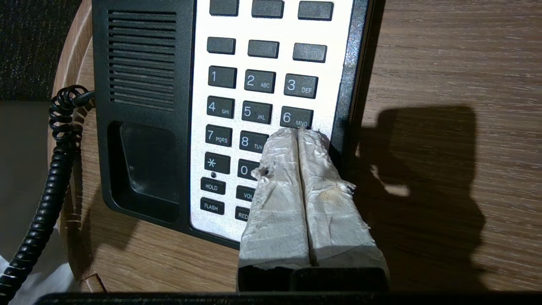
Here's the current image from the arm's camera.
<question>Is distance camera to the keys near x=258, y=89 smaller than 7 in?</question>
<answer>Yep.</answer>
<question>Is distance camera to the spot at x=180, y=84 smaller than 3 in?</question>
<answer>Nope.</answer>
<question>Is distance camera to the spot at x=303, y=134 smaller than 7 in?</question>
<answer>Yep.</answer>
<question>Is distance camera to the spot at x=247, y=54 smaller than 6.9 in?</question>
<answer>Yep.</answer>
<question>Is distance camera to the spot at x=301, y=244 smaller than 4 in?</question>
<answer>Yep.</answer>
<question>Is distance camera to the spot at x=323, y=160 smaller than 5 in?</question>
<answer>Yep.</answer>
